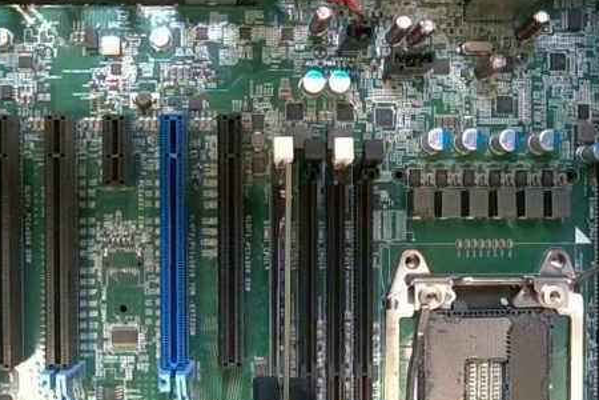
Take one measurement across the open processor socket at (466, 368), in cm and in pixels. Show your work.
Actual size ≈ 7.6 cm
Endpoints: (385, 368), (583, 368)
Size in the image = 583 - 385 = 198 px
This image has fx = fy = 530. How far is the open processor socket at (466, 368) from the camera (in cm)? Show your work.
Depth = focal length * actual size / size in the image = 530 * 7.6 / 198 = 20.3 cm
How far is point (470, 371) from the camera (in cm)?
19.5
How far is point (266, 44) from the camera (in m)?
0.193
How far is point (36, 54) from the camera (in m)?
0.191
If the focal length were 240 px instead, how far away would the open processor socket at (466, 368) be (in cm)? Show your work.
Depth = focal length * actual size / size in the image = 240 * 7.6 / 198 = 9.2 cm
